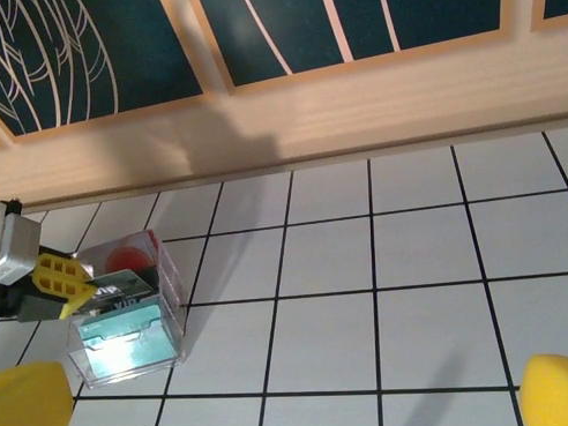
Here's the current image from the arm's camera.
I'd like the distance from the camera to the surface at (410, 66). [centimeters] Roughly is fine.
53 cm
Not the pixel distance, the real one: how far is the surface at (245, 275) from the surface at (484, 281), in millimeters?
241 mm
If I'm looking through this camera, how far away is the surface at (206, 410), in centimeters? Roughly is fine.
40 cm
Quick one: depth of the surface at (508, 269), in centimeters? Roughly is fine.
41 cm
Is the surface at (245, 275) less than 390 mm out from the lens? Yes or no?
no
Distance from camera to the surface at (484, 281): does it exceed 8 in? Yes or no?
yes
